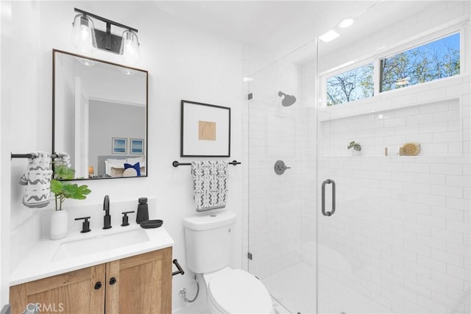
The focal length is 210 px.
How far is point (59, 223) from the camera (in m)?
1.202
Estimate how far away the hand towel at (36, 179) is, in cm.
93.5
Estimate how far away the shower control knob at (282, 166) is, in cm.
195.8
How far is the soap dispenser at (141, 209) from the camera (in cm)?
148.3
